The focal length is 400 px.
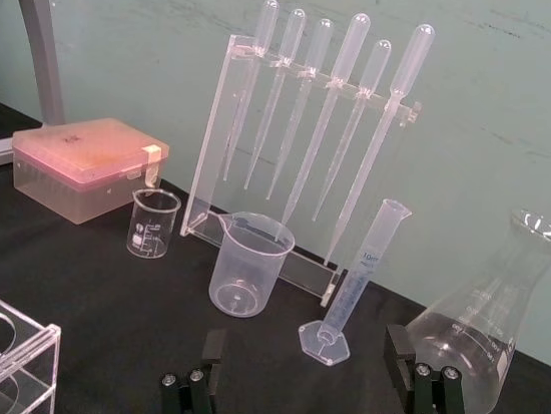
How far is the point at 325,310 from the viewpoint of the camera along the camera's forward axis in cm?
35.4

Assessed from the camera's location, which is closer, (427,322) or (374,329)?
(427,322)

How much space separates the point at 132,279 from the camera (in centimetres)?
31.4

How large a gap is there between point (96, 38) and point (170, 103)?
190mm

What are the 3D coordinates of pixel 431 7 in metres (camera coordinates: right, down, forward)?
(0.213, -0.273, 0.527)

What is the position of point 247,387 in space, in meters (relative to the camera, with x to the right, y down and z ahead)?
(-0.018, 0.119, 0.262)

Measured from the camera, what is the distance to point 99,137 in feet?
1.267

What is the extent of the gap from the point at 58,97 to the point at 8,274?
8.57 inches

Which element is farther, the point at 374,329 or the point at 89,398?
the point at 374,329

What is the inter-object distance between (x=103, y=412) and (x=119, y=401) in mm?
10

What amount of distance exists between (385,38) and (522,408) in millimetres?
478

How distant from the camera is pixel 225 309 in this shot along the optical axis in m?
0.311

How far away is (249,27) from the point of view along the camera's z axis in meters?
0.624

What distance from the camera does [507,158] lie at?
1.827 ft

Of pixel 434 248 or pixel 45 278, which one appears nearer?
pixel 45 278

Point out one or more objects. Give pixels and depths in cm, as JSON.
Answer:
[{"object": "cloudy matt plastic cup", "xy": [245, 266], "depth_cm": 28.9}]

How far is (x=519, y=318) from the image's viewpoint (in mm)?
241

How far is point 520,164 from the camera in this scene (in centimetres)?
55.4
